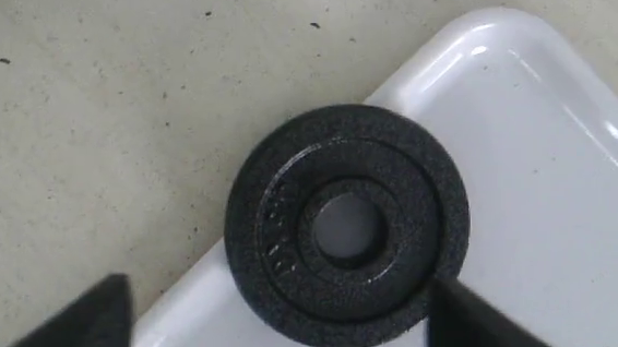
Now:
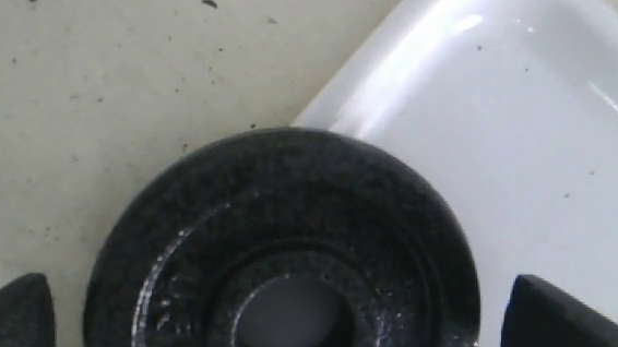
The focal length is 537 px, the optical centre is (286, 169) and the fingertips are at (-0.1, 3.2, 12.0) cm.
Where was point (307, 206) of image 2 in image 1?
[366, 152]
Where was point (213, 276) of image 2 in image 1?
[306, 189]
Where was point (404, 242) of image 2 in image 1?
[424, 182]
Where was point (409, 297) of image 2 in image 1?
[425, 221]
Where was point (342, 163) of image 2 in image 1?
[391, 126]
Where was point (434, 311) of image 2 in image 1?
[439, 230]
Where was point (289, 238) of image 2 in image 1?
[354, 172]
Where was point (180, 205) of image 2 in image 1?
[294, 141]
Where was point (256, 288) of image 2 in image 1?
[332, 199]
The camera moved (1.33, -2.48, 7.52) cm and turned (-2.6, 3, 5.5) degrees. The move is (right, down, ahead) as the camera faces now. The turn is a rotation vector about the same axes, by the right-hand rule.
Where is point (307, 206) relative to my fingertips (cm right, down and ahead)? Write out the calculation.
Same point in image 1: (366, 152)
Lens distortion: small
Corrected for the turn = (366, 152) rotated by (2.6, -3, -5.5) degrees = (335, 122)
Disparity in y = 122 - 206 = -84 px
Pixels from centre = 122 - 169 = -47 px
Depth = (focal length * move down - pixels from centre * move ahead) / disparity = (537 * (-2.48) - (-47) * 7.52) / (-84) = (-1331.76 - (-353.44)) / (-84) = -978.32 / (-84) = 11.6 cm
Right of the camera = (x - centre x) * depth / focal length = (307 - 286) * 11.6 / 537 = 0.5 cm
Down from the camera = (y - centre y) * depth / focal length = (206 - 169) * 11.6 / 537 = 0.8 cm
From the fingertips = (right, down, depth) - fingertips = (0.5, 0.8, 11.6) - (-0.1, 3.2, 12.0) = (0.6, -2.4, -0.4) cm
Would closing now pinch that exact spot? no
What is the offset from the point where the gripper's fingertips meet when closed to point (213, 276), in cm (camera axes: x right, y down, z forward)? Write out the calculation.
Same point in image 1: (306, 189)
Lens distortion: small
Corrected for the turn = (306, 189) rotated by (2.6, -3, -5.5) degrees = (279, 164)
Disparity in y = 164 - 276 = -112 px
Pixels from centre = 164 - 169 = -5 px
Depth = (focal length * move down - pixels from centre * move ahead) / disparity = (537 * (-2.48) - (-5) * 7.52) / (-112) = (-1331.76 - (-37.6)) / (-112) = -1294.16 / (-112) = 11.6 cm
Right of the camera = (x - centre x) * depth / focal length = (213 - 286) * 11.6 / 537 = -1.6 cm
Down from the camera = (y - centre y) * depth / focal length = (276 - 169) * 11.6 / 537 = 2.3 cm
From the fingertips = (right, down, depth) - fingertips = (-1.6, 2.3, 11.6) - (-0.1, 3.2, 12.0) = (-1.5, -0.9, -0.4) cm
Would closing now pinch that exact spot? yes
